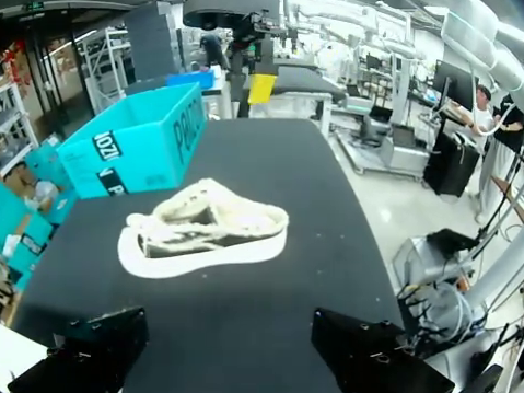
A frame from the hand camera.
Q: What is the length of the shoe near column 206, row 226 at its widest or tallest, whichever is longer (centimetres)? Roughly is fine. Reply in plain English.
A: Along its longest axis, the shoe near column 206, row 226 measures 26 cm.
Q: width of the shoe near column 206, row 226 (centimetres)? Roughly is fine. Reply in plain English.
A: The true width of the shoe near column 206, row 226 is 12 cm.
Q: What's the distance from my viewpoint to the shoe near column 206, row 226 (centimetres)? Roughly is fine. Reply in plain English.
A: The z-distance from the camera to the shoe near column 206, row 226 is 28 cm.
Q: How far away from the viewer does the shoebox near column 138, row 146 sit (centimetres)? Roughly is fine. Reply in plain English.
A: The z-distance from the camera to the shoebox near column 138, row 146 is 41 cm.
